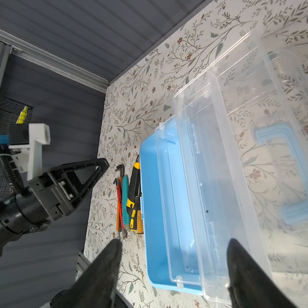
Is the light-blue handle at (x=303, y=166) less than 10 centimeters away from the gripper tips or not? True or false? false
